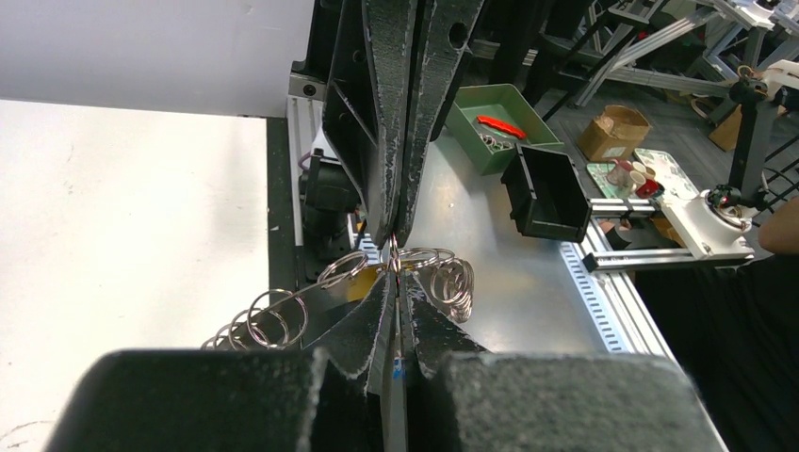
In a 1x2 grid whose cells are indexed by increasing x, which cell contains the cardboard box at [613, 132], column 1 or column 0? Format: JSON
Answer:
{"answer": "column 1"}
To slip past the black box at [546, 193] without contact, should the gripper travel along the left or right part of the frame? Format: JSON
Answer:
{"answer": "left"}
